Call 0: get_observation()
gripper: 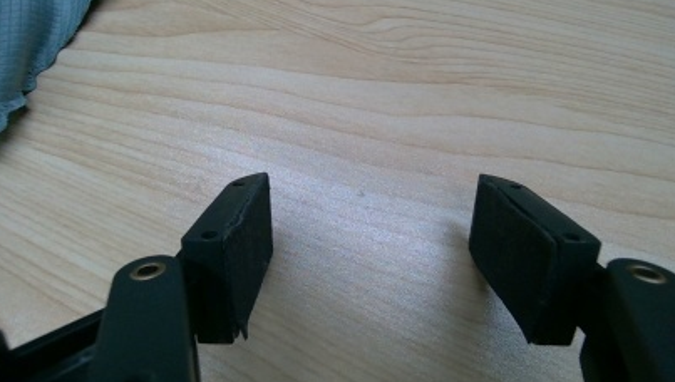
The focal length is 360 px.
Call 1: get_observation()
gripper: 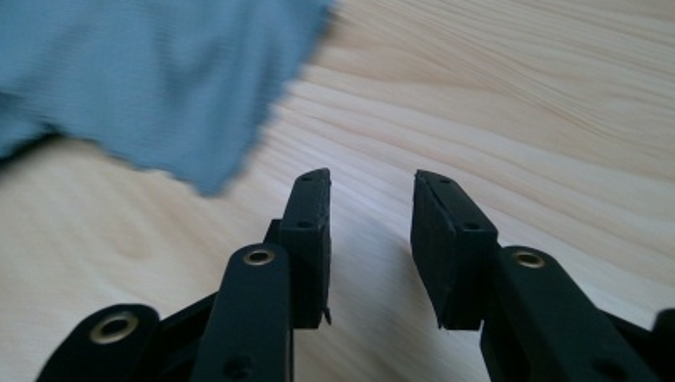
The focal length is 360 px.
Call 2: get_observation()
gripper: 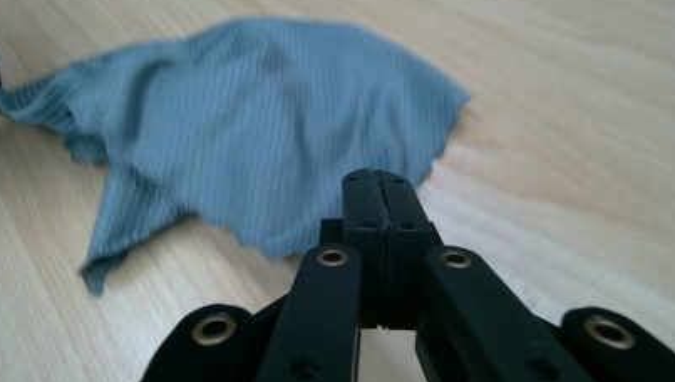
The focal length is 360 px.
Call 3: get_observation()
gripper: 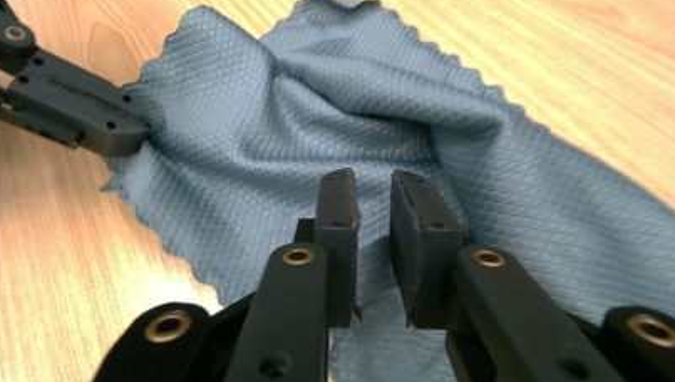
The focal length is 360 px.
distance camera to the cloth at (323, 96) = 14.1 centimeters.
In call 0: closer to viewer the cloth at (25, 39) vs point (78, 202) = Point (78, 202).
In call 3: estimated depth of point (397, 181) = 10.0 centimeters.
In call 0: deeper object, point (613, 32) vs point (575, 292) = Point (613, 32).
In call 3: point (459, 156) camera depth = 13.0 centimeters.
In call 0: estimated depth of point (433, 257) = 10.4 centimeters.
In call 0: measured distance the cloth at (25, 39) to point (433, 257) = 17.1 centimeters.
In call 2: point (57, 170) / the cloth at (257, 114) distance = 9.5 centimeters.
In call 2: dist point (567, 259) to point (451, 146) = 6.2 centimeters.
